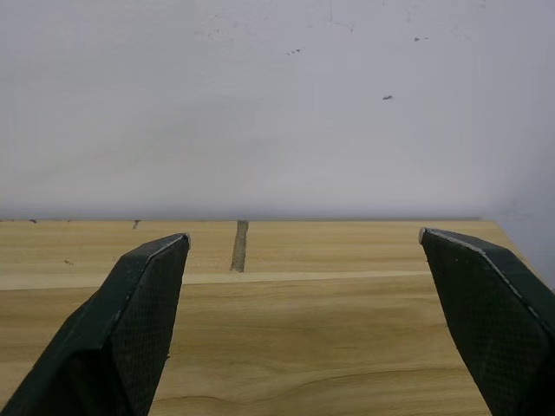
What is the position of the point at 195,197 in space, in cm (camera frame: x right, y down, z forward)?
(-6.1, -0.7, 25.2)

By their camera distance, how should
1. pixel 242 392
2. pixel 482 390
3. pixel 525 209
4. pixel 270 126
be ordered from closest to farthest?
pixel 482 390 < pixel 242 392 < pixel 270 126 < pixel 525 209

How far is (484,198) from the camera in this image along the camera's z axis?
0.995 ft

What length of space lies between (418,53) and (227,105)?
0.399 feet

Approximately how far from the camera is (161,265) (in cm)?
7.5

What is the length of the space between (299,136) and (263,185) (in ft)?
0.150

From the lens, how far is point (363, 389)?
16.5cm

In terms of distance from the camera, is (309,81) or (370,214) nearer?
(309,81)

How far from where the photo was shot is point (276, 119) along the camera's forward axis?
0.723ft

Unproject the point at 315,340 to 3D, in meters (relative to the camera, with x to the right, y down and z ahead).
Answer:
(0.020, 0.073, 0.185)

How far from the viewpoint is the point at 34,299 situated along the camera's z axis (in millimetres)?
191

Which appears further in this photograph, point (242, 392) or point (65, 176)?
point (65, 176)

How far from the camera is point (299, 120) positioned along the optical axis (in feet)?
0.734

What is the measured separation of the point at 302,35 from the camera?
0.190 metres

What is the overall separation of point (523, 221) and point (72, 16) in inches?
15.96

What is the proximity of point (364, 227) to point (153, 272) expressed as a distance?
21.5 centimetres

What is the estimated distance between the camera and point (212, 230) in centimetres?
24.2

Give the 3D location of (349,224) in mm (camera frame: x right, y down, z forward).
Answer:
(56, 14, 265)

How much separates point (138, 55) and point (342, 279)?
0.179 m

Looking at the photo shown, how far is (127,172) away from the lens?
23.1cm

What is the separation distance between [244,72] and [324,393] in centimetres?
17.8

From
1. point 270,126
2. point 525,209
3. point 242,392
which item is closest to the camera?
point 242,392

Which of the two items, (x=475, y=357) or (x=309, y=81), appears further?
(x=309, y=81)
